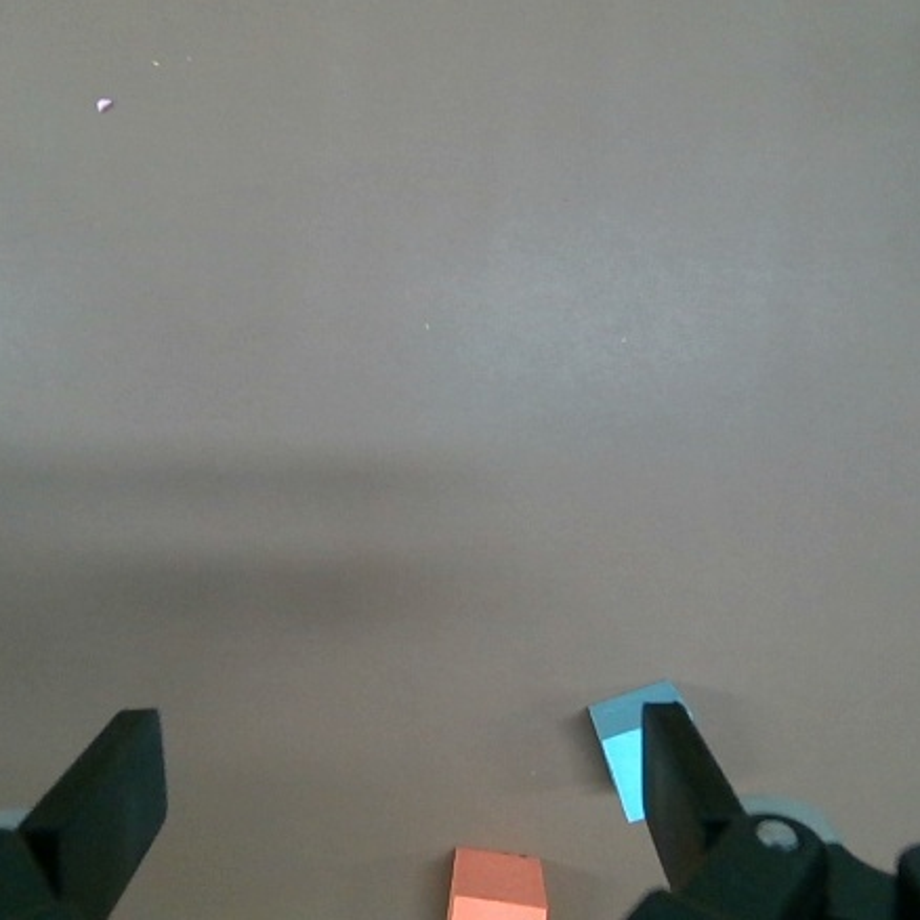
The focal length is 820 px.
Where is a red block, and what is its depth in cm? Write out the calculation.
Pixel: (498, 887)
Opposite edges: (452, 883), (542, 883)
Apparent size = 542 − 452 = 90 px
Actual size ≈ 6.3 cm
Distance = focal length × actual size ÷ apparent size = 820 × 6.3 ÷ 90 = 57.4 cm
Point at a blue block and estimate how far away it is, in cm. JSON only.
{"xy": [614, 719], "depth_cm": 55.5}
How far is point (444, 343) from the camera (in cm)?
56.7
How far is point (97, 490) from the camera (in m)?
0.57
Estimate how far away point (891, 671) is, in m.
0.58
